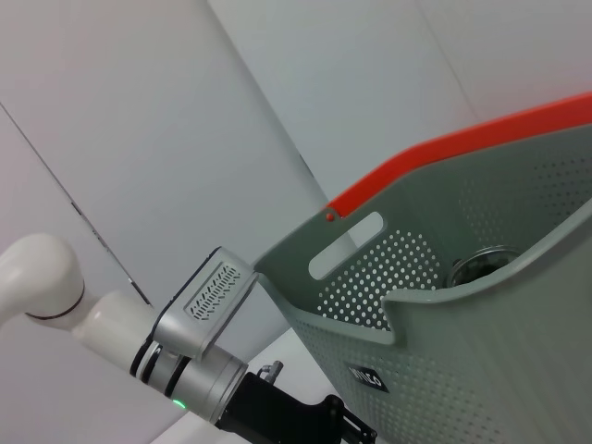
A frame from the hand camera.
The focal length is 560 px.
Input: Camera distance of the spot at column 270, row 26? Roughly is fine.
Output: Looks like 32 inches.
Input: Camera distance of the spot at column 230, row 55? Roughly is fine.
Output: Looks like 35 inches.
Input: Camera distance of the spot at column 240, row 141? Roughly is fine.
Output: Looks like 35 inches.
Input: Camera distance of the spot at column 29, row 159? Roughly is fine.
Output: Looks like 30 inches.
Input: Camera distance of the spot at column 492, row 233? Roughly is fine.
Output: Looks like 24 inches.
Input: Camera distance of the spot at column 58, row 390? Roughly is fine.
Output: Looks like 30 inches.
